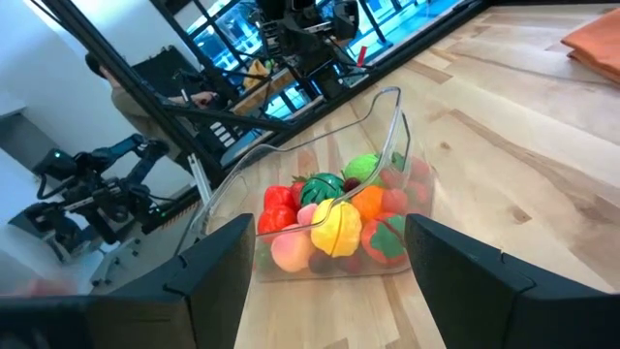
[request] Sideways move to line up with the orange cloth at column 593, row 40, please. In centimeters, please. Reply in plain English.
[reply] Roughly 29.1 cm to the right for the orange cloth at column 593, row 40.
[request] How far ahead of the fingertips, along the approach axis, is the orange cloth at column 593, row 40? In centimeters, please. Tell me briefly.
[reply] Roughly 26.8 cm.
